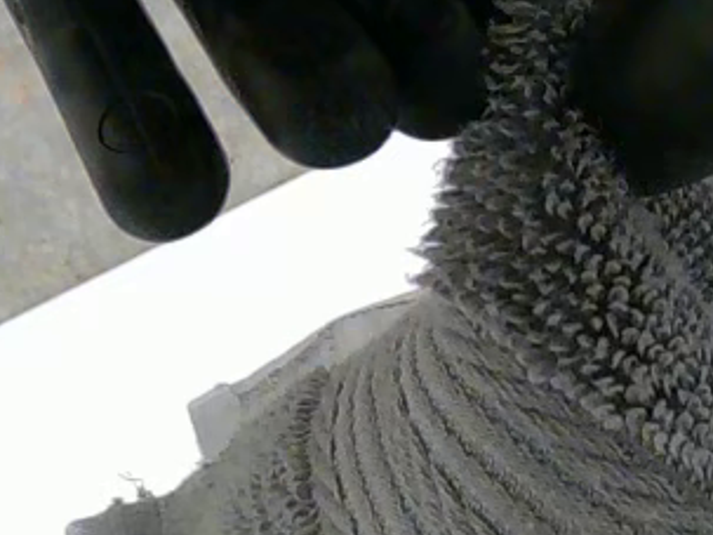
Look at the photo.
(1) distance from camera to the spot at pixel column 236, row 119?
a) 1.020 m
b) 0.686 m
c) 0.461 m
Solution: b
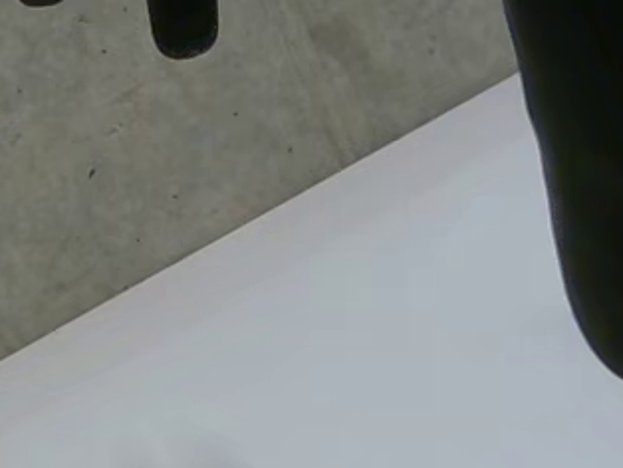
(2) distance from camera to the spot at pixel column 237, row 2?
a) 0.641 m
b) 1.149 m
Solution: a
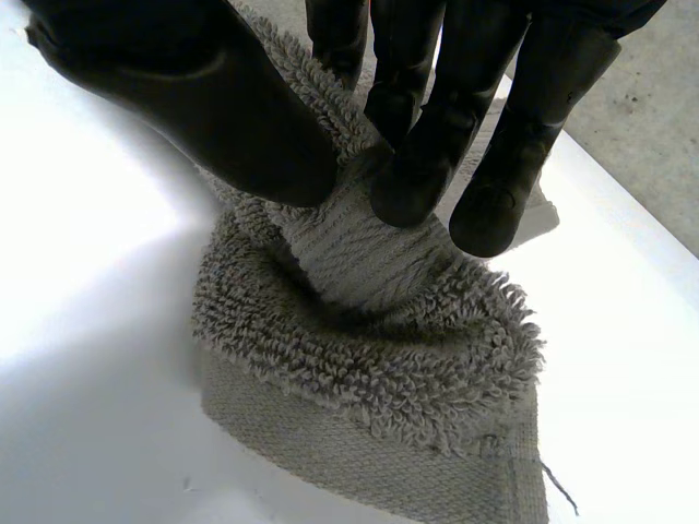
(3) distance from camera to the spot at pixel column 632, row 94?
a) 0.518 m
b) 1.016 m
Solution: a
